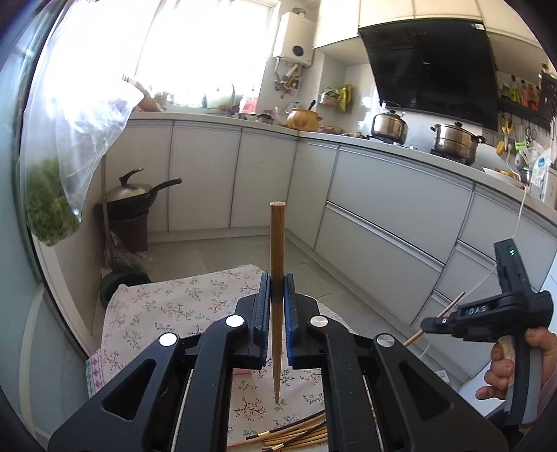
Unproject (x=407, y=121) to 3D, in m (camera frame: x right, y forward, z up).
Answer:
(0.884, 1.142, 0.726)

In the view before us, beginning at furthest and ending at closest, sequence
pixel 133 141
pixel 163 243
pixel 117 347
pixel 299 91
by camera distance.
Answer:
pixel 299 91 → pixel 163 243 → pixel 133 141 → pixel 117 347

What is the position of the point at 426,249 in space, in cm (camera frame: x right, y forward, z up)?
(56.8, 68.2, -8.4)

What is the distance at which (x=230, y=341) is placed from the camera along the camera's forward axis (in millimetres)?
72

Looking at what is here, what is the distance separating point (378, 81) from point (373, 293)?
1.348 meters

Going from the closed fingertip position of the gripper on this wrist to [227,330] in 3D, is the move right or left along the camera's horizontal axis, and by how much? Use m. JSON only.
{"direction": "left", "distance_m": 0.019}

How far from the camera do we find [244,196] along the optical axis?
4.345ft

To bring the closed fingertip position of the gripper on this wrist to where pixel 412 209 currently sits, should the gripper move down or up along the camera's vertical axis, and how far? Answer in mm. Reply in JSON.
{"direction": "up", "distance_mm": 105}

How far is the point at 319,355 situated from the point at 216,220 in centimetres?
130.0

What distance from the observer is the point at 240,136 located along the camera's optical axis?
3.756 feet

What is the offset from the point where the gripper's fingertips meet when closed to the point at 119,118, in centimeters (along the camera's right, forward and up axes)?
(-22.2, 7.8, 18.7)

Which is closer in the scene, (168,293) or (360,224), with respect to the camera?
(168,293)

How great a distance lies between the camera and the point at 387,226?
839 mm

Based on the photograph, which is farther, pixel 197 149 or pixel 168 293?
pixel 197 149

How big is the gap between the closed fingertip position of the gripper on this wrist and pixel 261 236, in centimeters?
139.7

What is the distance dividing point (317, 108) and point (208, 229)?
1271 millimetres

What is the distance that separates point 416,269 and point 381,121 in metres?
0.816

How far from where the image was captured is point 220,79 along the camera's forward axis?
127.3 cm

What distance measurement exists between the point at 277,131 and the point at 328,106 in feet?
2.231

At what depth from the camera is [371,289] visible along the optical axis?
0.922 metres

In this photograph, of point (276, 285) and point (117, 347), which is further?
point (117, 347)

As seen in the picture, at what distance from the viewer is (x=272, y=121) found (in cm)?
136.9

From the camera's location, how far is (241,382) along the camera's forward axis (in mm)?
321

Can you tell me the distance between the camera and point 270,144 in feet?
4.123

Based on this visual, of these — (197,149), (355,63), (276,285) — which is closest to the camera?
(276,285)

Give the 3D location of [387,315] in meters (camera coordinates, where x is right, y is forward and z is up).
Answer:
(0.519, 0.865, -0.422)

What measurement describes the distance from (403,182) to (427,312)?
1.776ft
